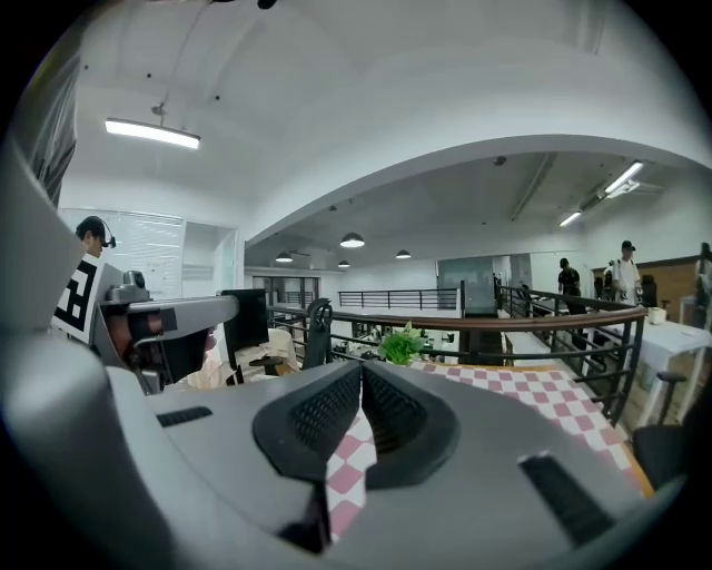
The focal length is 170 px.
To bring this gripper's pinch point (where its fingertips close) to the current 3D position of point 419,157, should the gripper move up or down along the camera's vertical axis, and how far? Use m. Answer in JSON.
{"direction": "up", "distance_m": 0.958}

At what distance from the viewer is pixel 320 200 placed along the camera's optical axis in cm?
167.3

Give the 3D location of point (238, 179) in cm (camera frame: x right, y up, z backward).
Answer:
(-229.3, 191.9, -247.9)

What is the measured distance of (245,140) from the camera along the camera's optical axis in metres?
1.964

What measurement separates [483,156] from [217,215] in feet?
12.069

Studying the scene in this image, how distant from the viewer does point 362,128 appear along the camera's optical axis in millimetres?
1319

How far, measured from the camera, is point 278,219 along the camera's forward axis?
81.77 inches

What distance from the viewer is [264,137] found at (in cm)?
202.4

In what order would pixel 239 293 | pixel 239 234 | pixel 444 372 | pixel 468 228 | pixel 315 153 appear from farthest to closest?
pixel 468 228 > pixel 239 234 > pixel 315 153 > pixel 239 293 > pixel 444 372

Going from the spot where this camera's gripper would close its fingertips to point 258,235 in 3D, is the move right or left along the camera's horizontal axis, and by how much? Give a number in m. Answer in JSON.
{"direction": "left", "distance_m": 1.706}

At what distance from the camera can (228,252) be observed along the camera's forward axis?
2.707 metres

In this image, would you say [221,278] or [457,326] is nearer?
[457,326]

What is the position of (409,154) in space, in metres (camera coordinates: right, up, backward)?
(0.376, 0.955, -1.058)

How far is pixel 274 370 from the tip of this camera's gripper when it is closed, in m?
1.340

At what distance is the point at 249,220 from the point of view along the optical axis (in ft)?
9.006

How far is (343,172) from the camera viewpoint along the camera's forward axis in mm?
1438

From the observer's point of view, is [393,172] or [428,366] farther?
[393,172]

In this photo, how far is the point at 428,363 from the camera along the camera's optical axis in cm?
89.4

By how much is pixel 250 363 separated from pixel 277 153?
3.147 m

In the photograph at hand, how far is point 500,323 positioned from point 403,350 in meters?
0.652

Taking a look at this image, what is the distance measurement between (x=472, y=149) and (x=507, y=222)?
5707 mm

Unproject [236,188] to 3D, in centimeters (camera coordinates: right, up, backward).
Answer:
(-230.9, 173.0, -248.5)

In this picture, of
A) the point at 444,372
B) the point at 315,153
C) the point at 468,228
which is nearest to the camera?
the point at 444,372

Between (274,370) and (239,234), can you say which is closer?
(274,370)

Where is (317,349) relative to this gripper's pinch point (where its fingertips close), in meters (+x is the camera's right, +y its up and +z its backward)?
(-0.200, -0.280, -0.669)

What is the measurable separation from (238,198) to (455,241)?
642.9 cm

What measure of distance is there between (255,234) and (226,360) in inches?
94.07
